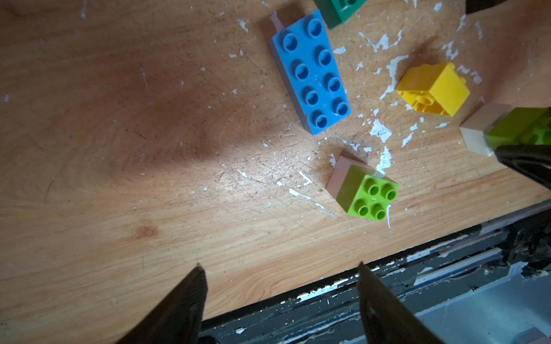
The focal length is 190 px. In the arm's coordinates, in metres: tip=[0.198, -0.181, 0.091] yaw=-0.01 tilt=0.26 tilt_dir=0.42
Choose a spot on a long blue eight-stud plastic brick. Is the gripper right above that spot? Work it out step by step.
Long blue eight-stud plastic brick: pixel (301, 49)
Where the gripper would land: (257, 196)
Gap right in the image ≈ 0.028 m
Gap up in the image ≈ 0.101 m
Image right, in the arm's axes = (cos(yaw), sin(yaw)) = (cos(-0.01), sin(-0.01)) = (1.000, -0.010)
Image up, in the arm's axes = (-sin(yaw), cos(yaw)) = (0.010, 1.000)
Move = gap right · image right + gap up · image up = 0.028 · (1.000, -0.010) + 0.101 · (0.010, 1.000) = (0.029, 0.101) m
Target = tip + move = (0.198, -0.181) + (0.029, 0.101) = (0.227, -0.080) m
Distance to move = √(0.029² + 0.101²) = 0.105 m
Lined up (within 0.02 m)? 0.105 ≥ 0.02, so no
